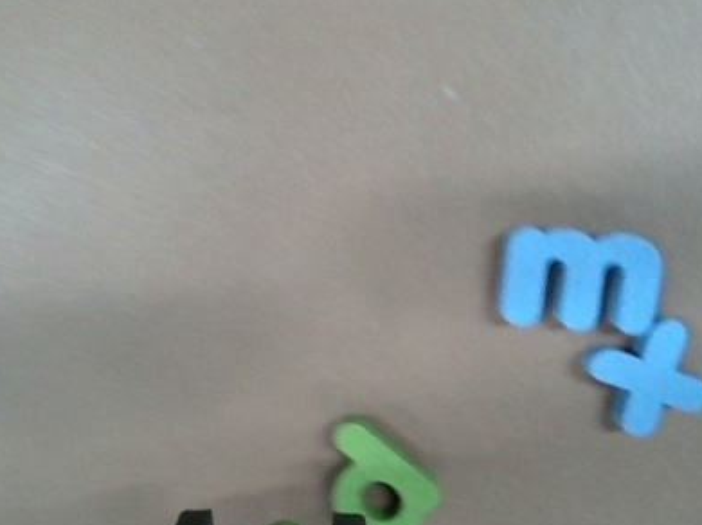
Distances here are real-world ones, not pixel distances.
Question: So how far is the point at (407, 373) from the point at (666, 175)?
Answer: From the point at (407, 373) to the point at (666, 175) it is 8.0 centimeters.

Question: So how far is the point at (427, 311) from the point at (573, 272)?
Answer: From the point at (427, 311) to the point at (573, 272) it is 3.7 centimeters.

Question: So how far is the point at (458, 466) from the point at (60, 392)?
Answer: From the point at (458, 466) to the point at (60, 392) it is 11.0 centimeters.

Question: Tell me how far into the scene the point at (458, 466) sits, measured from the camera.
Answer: The camera sees the point at (458, 466) at a depth of 18.4 centimeters.

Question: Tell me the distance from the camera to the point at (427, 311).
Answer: Seen from the camera, the point at (427, 311) lies at a depth of 18.0 centimeters.

